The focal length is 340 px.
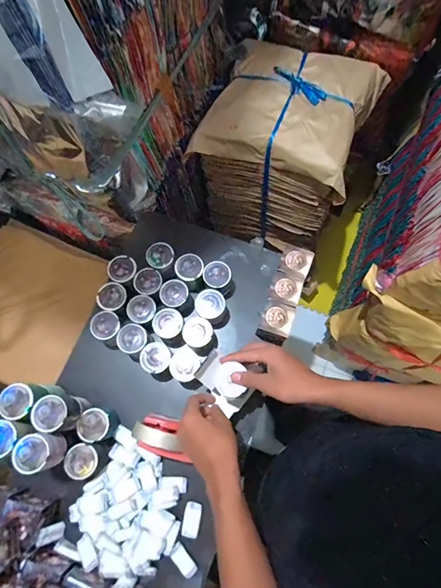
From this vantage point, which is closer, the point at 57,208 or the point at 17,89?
the point at 17,89

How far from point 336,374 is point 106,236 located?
102.7 cm

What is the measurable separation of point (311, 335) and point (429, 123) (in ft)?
2.76

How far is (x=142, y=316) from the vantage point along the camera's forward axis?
654 millimetres

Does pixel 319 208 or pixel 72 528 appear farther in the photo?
pixel 319 208

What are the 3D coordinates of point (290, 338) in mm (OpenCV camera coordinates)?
(301, 193, 1468)

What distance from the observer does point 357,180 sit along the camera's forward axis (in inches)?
53.17

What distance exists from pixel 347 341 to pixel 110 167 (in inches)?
31.22

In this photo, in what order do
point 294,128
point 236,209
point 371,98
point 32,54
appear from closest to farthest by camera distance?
point 32,54 < point 294,128 < point 371,98 < point 236,209

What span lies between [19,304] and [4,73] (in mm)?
564

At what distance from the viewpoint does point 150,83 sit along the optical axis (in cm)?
68.0

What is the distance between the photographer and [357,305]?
0.99 meters

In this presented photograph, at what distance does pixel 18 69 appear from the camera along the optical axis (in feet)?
1.36

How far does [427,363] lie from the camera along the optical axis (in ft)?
2.72

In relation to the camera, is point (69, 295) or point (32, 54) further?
point (69, 295)

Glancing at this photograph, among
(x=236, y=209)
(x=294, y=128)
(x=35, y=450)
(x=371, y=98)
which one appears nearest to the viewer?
(x=35, y=450)

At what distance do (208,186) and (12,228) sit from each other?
0.55 meters

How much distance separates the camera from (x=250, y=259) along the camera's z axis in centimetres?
75.3

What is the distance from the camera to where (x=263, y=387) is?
50.1cm

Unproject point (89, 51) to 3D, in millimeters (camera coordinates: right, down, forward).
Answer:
(-161, -297, 419)

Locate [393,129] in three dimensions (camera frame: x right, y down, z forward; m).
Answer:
(0.564, -0.536, 1.112)

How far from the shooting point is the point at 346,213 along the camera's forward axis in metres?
1.50

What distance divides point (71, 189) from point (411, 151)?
0.92 metres
